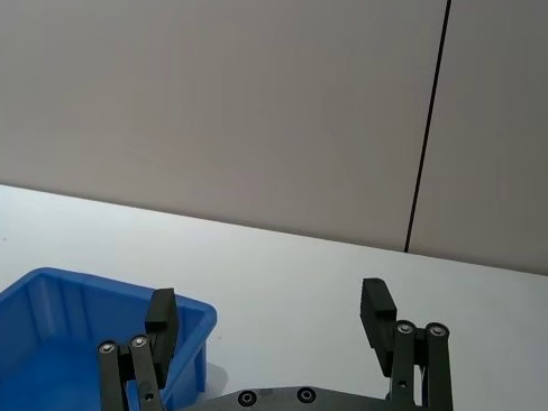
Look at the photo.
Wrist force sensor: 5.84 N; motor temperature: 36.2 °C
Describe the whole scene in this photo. A blue plastic bin sits on a white surface at the lower left, partly cut off by the edge of the photo. Two black gripper fingers reach in from the bottom, and they are open. Behind the surface is a plain, pale greyish wall with a thin dark line running down it on the right.
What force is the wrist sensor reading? The wrist force sensor is reading 5.84 N.
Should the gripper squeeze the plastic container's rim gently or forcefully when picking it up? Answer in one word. Gently
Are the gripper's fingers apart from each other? Yes, they are apart.
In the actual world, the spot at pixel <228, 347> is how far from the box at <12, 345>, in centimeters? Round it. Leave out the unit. 19
